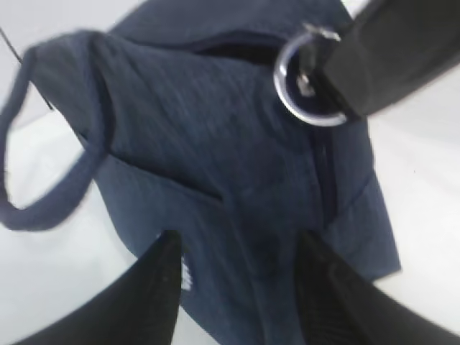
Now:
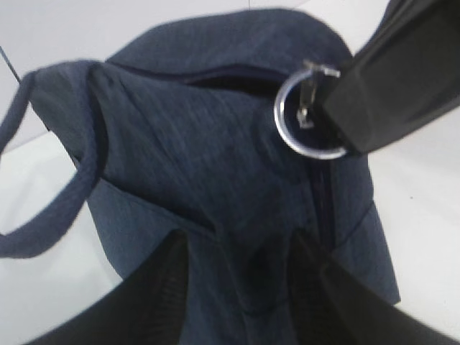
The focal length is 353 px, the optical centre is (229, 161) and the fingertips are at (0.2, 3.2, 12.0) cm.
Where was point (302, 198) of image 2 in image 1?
[305, 169]
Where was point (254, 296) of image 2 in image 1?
[261, 262]
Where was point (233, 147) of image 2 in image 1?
[236, 116]
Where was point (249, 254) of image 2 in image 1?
[258, 225]
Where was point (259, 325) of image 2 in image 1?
[267, 289]
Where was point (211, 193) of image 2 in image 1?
[217, 162]
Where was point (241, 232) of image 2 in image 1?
[248, 199]
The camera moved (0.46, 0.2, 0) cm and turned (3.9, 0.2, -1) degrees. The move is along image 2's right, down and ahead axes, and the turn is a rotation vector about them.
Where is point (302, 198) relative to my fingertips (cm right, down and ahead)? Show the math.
Match in image 1: (305, 169)
Lens distortion: small
With the camera's turn undone = (305, 169) rotated by (-3.9, -0.2, 1) degrees = (304, 194)
Parallax in y = 194 - 198 = -4 px, too small to triangulate
Estimated depth ~ 13.0 cm
Right of the camera = (x - centre x) * depth / focal length = (302 - 229) * 13.0 / 353 = 2.7 cm
Down from the camera = (y - centre y) * depth / focal length = (198 - 161) * 13.0 / 353 = 1.4 cm
Offset = (right, down, depth) - fingertips = (2.7, 1.4, 13.0) - (0.2, 3.2, 12.0) = (2.5, -1.8, 1.0) cm
Between the fingers? no
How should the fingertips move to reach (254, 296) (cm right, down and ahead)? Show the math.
Match in image 1: (261, 262)
Lens distortion: small
With the camera's turn undone = (261, 262) rotated by (-3.9, -0.2, 1) degrees = (258, 289)
Parallax in y = 289 - 296 = -7 px, too small to triangulate
Estimated depth ~ 12.9 cm
Right of the camera = (x - centre x) * depth / focal length = (254 - 229) * 12.9 / 353 = 0.9 cm
Down from the camera = (y - centre y) * depth / focal length = (296 - 161) * 12.9 / 353 = 4.9 cm
Offset = (right, down, depth) - fingertips = (0.9, 4.9, 12.9) - (0.2, 3.2, 12.0) = (0.7, 1.7, 0.9) cm
Between the fingers? no
